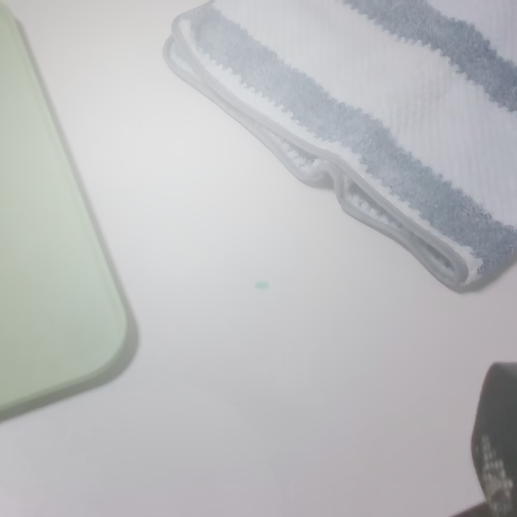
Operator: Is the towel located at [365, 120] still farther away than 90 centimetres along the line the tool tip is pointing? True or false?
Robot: false
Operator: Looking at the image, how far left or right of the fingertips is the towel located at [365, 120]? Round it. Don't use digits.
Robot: thirteen centimetres to the right
